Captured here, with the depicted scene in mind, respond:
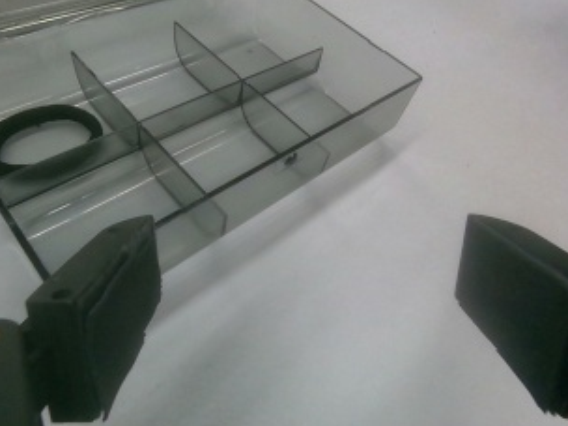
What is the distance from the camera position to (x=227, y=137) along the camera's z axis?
0.21 m

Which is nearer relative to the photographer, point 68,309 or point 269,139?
point 68,309

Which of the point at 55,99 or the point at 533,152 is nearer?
the point at 55,99

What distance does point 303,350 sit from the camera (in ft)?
0.51

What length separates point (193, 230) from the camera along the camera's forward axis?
0.469 ft

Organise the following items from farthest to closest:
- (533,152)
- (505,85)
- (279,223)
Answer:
(505,85) → (533,152) → (279,223)

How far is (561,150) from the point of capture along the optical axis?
264 millimetres

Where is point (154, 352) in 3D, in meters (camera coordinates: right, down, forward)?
(-0.047, 0.050, 0.143)

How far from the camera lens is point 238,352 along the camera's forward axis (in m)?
0.15

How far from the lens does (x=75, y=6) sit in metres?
0.18

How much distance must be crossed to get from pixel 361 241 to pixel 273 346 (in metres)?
0.07

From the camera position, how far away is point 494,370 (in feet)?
0.55

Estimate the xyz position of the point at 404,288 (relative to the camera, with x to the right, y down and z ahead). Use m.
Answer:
(0.053, 0.033, 0.180)

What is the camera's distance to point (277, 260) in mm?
175

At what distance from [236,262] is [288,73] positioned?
0.378 ft

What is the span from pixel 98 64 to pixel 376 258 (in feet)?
0.56

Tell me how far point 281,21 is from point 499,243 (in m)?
0.21

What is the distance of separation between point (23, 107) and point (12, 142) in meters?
0.02

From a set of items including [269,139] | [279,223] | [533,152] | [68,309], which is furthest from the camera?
[533,152]

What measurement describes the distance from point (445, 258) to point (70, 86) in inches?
7.98

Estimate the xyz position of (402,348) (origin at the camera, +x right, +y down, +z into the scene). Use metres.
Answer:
(0.047, 0.054, 0.164)

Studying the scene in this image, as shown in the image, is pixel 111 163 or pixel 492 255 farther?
pixel 111 163

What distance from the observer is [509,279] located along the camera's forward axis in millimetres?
81
